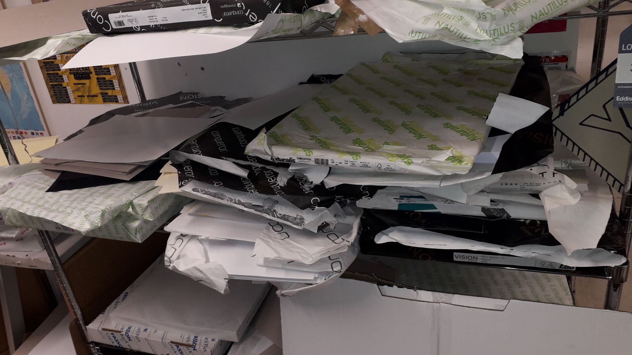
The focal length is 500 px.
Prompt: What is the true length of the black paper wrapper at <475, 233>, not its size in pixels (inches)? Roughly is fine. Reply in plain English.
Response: End to end, the black paper wrapper at <475, 233> spans about 18 inches.

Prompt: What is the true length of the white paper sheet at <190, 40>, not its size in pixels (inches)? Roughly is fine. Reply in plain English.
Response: End to end, the white paper sheet at <190, 40> spans about 17 inches.

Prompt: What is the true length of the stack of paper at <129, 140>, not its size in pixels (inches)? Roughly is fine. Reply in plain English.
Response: End to end, the stack of paper at <129, 140> spans about 19 inches.

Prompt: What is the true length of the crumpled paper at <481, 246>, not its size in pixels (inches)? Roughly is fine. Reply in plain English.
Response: End to end, the crumpled paper at <481, 246> spans about 16 inches.

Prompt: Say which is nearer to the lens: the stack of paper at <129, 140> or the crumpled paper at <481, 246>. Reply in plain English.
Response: Between the stack of paper at <129, 140> and the crumpled paper at <481, 246>, the lens is nearest to the crumpled paper.

